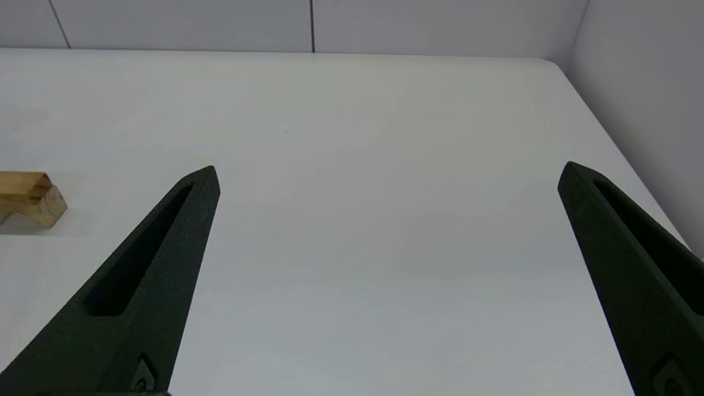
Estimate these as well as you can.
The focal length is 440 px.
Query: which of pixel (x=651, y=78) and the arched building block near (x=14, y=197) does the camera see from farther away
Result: Pixel (x=651, y=78)
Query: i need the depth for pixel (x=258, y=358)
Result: Roughly 30 cm
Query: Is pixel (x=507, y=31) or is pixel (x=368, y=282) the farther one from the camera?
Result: Pixel (x=507, y=31)
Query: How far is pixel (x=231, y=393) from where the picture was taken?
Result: Roughly 28 cm
